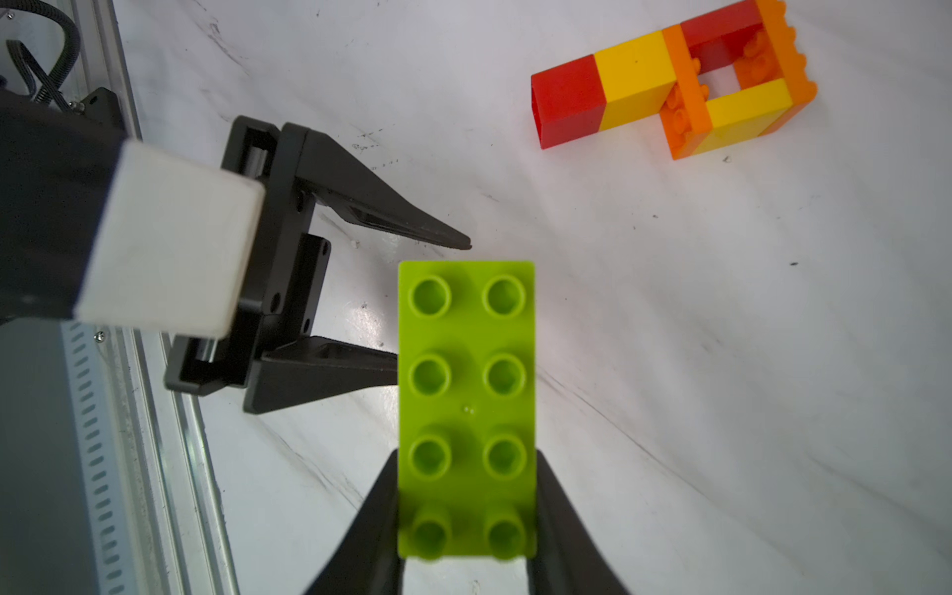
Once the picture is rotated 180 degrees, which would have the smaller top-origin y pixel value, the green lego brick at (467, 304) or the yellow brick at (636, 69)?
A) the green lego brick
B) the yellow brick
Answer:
A
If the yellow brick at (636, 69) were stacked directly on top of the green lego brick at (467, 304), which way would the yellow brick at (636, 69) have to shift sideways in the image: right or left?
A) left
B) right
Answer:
A
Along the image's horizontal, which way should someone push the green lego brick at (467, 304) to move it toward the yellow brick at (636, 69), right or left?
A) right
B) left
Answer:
A
